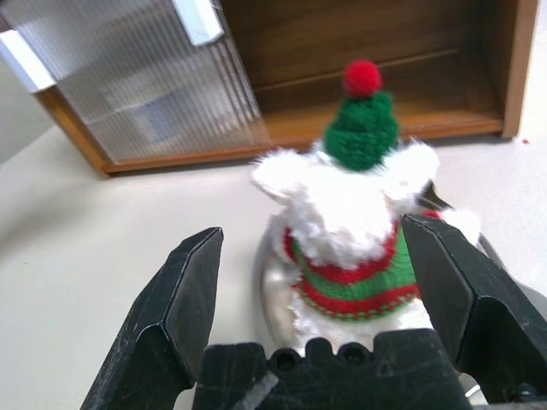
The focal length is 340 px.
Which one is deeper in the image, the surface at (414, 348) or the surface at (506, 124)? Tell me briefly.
Farther: the surface at (506, 124)

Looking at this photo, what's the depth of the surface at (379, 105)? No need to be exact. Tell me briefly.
Looks like 14 cm.

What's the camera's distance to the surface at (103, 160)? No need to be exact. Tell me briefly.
Roughly 44 cm.

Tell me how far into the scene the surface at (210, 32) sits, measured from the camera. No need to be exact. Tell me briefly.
Depth: 26 cm.

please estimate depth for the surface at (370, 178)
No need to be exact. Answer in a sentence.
It's 15 cm away.

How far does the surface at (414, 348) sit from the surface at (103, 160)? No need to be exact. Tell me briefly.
Straight line: 46 cm.

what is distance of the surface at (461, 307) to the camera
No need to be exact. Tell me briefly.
Depth: 7 cm.

